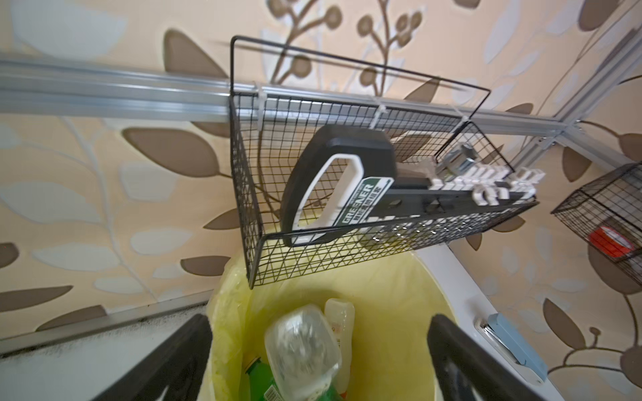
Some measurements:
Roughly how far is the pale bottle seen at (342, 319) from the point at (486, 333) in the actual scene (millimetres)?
445

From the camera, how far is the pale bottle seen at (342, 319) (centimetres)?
37.8

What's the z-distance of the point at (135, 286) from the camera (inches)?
15.9

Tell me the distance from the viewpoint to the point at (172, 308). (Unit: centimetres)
45.6

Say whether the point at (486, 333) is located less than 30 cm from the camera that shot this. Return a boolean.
False

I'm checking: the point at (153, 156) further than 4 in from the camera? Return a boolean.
True

